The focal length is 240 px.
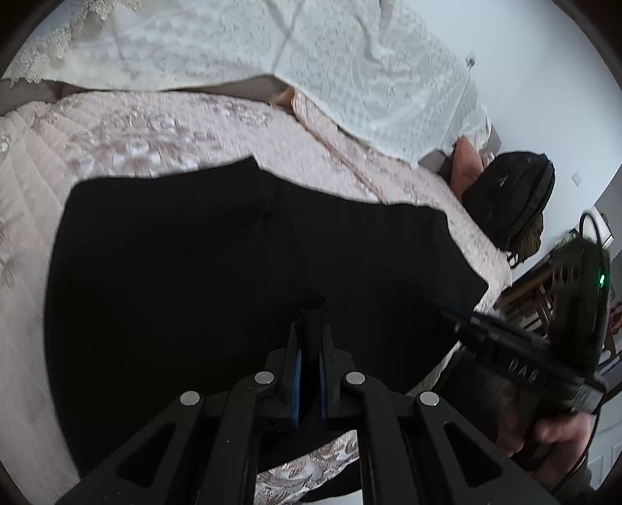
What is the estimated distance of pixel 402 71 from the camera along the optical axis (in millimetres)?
561

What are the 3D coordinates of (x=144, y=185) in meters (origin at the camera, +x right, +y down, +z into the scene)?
(-0.132, -0.055, 0.153)

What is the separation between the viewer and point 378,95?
59.6 cm

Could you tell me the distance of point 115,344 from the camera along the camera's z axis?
0.086 meters

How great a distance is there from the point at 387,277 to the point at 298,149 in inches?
9.41

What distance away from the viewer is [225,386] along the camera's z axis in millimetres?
105

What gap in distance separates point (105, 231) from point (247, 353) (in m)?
0.126

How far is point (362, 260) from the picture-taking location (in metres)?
0.212

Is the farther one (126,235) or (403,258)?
(403,258)

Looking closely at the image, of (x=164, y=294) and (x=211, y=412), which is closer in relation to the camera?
(x=211, y=412)

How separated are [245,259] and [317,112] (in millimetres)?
472

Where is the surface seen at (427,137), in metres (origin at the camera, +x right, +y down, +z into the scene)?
(0.463, -0.467, 0.805)

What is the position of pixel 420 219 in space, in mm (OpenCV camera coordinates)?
(150, -46, 306)

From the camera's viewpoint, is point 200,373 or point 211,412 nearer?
point 211,412

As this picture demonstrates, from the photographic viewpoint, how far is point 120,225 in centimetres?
12.7

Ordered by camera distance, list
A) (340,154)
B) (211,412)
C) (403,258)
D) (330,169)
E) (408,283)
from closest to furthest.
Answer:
(211,412) → (408,283) → (403,258) → (330,169) → (340,154)

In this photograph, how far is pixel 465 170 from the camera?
3.118 ft

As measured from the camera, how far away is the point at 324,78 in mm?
470

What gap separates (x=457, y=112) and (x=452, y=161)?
0.287m

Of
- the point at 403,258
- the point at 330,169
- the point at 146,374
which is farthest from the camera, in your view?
the point at 330,169

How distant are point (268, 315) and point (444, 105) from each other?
1.041 metres

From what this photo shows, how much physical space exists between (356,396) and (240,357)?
0.075 m

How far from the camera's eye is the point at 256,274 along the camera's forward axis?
0.511 ft
